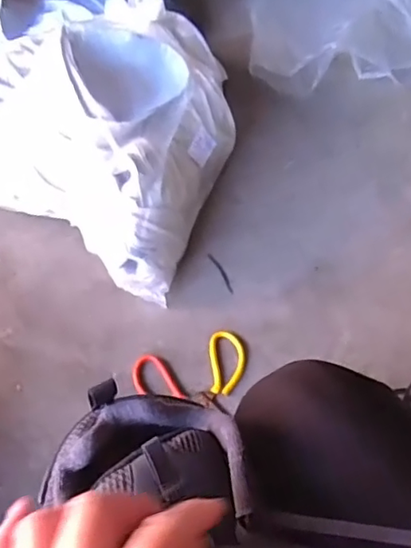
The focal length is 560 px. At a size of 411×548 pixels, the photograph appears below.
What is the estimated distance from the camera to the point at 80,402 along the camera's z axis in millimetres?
837

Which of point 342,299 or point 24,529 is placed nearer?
point 24,529

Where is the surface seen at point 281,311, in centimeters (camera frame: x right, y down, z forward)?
(12.3, 6.1, 88.6)

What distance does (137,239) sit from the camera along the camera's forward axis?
81.9 centimetres

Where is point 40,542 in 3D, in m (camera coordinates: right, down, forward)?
(-0.071, 0.116, 0.244)

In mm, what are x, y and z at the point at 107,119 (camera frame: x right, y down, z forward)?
(-134, -216, 829)

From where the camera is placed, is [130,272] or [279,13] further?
[279,13]

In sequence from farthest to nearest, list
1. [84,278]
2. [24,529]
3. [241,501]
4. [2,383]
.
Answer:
[84,278] → [2,383] → [241,501] → [24,529]

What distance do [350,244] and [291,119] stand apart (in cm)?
29.8

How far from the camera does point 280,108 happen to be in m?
1.113

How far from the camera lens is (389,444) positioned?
371mm

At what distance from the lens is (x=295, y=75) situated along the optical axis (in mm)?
1135

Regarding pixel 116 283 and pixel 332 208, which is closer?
pixel 116 283

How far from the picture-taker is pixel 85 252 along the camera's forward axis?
3.119 ft

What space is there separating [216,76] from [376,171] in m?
0.336

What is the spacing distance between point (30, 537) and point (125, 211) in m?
0.606

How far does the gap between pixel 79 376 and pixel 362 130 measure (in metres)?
0.698

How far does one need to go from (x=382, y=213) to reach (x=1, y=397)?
69.5cm

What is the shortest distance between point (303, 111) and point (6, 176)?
1.838 feet

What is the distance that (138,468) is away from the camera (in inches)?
12.46

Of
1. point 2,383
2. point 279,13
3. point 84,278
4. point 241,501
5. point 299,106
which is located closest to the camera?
point 241,501

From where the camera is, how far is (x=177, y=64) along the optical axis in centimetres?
93.9

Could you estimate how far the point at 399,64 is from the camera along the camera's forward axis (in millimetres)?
1221
